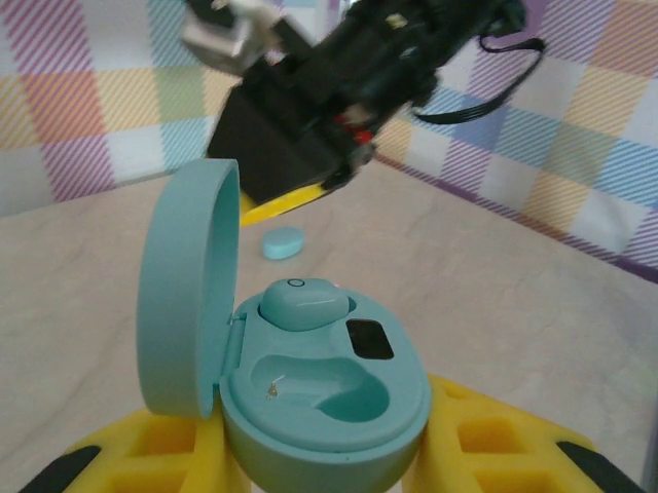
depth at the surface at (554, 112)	67.1 centimeters
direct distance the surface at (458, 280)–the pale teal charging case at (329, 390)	49.0 centimeters
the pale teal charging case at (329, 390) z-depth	7.6 centimeters
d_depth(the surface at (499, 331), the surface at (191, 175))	39.6 centimeters
